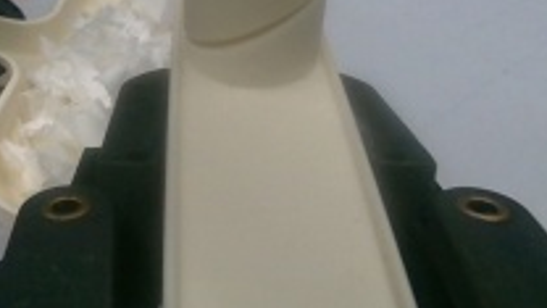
Q: Nearer to camera: the spot at [395, 264], or the dustpan seen at [35, 127]?
(1) the dustpan seen at [35, 127]
(2) the spot at [395, 264]
A: 2
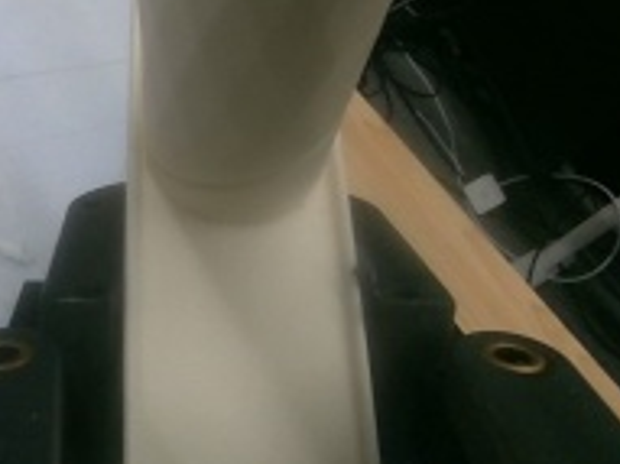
Q: Nearer to camera: the spot at [303, 134], or the spot at [404, 121]?
(1) the spot at [404, 121]
(2) the spot at [303, 134]
A: 2
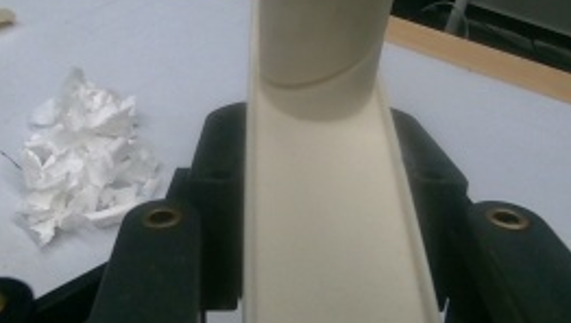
Q: Nearer to camera: the spot at [489, 33], or the spot at [526, 197]?
(1) the spot at [526, 197]
(2) the spot at [489, 33]
A: 1
